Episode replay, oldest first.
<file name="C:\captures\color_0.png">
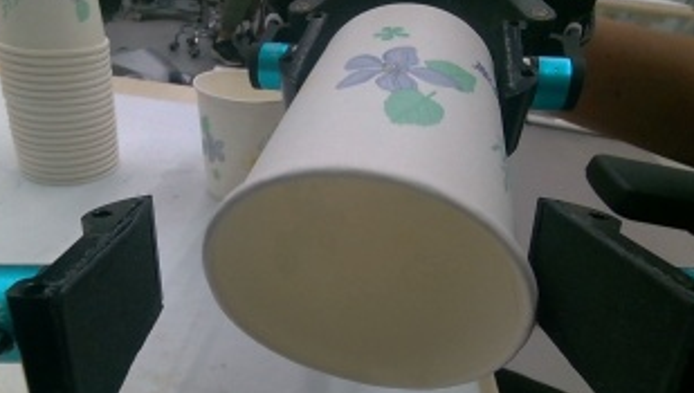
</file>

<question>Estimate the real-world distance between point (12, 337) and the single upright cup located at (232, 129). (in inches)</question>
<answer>9.9 inches</answer>
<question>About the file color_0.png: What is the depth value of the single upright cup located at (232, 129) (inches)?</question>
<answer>12.3 inches</answer>
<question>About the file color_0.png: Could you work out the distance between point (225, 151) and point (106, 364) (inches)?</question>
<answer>10.1 inches</answer>
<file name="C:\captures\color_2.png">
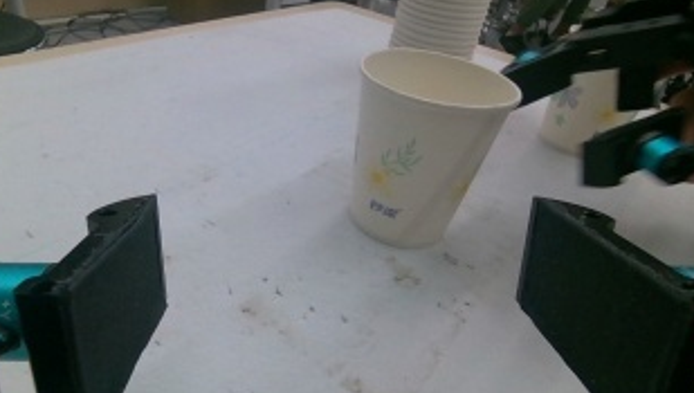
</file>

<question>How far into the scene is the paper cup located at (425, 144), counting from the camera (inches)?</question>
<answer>8.4 inches</answer>
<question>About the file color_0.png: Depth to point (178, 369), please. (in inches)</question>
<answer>8.4 inches</answer>
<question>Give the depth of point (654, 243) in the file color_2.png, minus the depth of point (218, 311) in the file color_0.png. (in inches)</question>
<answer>2.1 inches</answer>
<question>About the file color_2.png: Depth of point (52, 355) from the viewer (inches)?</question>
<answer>2.5 inches</answer>
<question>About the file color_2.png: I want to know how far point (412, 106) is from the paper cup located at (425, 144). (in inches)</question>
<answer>0.7 inches</answer>
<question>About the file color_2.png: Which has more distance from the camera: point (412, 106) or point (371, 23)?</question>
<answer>Point (371, 23)</answer>
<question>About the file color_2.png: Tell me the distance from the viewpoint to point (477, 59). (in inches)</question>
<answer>22.6 inches</answer>
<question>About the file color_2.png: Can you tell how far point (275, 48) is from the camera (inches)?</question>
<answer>19.0 inches</answer>
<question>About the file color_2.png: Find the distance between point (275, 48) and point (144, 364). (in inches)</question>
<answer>14.9 inches</answer>
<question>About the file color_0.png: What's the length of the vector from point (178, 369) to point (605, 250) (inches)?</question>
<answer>7.4 inches</answer>
